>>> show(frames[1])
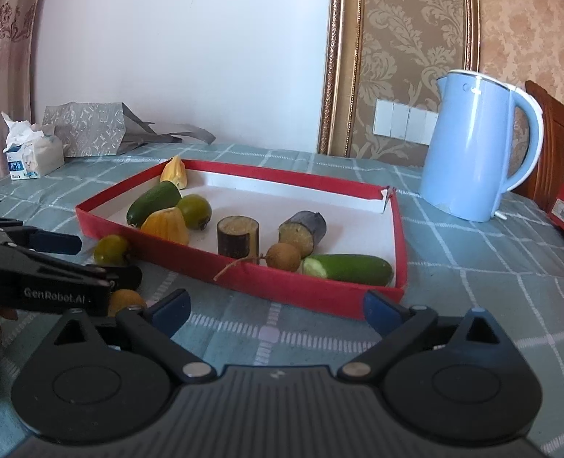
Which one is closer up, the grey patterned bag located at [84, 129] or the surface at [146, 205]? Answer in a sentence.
Pretty sure it's the surface at [146, 205].
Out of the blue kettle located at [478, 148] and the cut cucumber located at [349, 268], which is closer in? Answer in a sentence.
It's the cut cucumber.
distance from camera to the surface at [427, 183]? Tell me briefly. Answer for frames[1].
Close to 40.4 cm.
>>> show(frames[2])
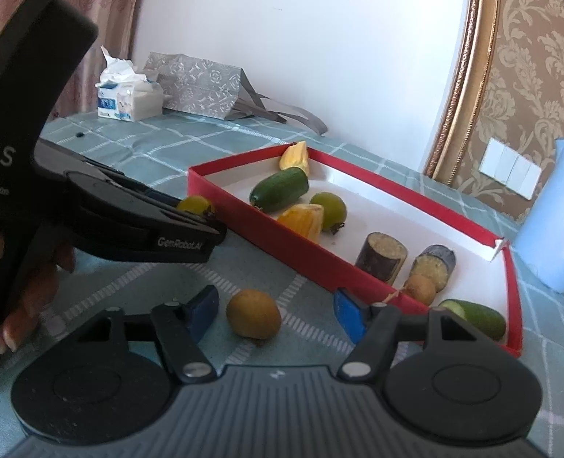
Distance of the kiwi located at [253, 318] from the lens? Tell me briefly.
Around 13.9 cm.
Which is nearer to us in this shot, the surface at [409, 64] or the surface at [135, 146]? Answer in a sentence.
The nearer one is the surface at [135, 146].
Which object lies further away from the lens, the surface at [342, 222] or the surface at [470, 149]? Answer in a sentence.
The surface at [470, 149] is the farther one.
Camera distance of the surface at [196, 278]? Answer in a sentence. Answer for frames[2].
The surface at [196, 278] sits about 18.0 cm away.
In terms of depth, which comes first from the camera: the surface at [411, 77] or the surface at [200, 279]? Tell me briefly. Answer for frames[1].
Going with the surface at [200, 279].
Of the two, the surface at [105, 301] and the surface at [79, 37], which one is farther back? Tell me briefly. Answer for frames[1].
the surface at [79, 37]
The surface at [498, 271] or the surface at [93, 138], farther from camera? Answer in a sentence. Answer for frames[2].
I think the surface at [93, 138].
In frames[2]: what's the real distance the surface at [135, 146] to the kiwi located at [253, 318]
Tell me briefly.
33.9 cm or so.
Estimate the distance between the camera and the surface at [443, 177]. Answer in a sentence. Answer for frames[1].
It's roughly 37.2 cm from the lens.
